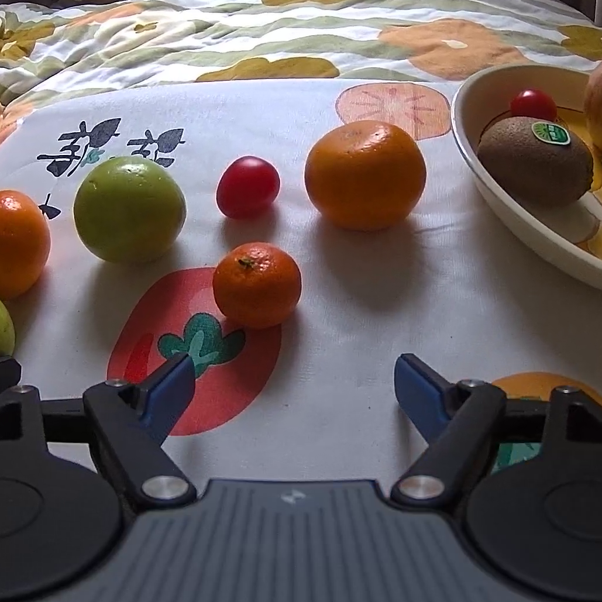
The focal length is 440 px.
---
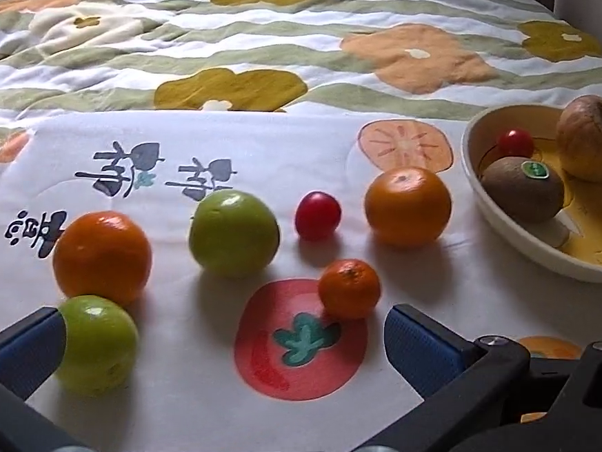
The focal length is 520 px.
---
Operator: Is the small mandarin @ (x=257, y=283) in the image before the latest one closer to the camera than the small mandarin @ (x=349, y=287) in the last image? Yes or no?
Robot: yes
